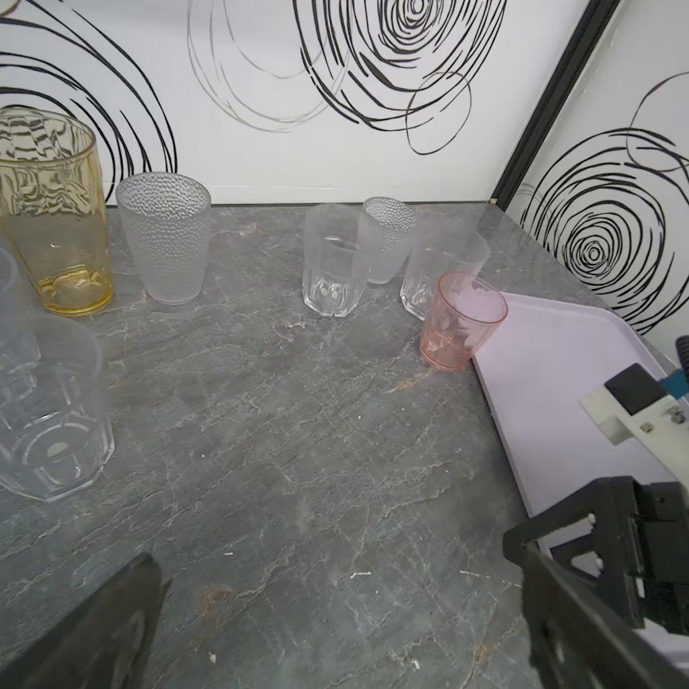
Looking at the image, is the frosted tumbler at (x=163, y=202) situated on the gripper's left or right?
left
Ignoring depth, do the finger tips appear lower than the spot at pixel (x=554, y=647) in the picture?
no
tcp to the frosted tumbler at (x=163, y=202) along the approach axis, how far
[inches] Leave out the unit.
12.6
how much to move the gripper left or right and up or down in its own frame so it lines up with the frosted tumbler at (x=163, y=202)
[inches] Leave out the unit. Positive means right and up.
-6.4, 1.7
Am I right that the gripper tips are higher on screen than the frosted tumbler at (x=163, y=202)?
no
